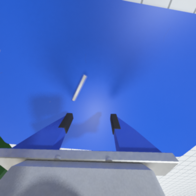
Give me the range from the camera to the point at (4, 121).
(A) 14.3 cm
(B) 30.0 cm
A
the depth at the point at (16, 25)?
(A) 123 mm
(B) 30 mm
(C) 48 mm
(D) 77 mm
D
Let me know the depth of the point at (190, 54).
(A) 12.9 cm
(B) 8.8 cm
B
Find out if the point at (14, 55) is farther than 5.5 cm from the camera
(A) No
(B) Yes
B
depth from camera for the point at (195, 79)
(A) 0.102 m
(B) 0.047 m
A
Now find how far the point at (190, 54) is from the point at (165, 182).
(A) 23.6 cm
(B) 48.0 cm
B
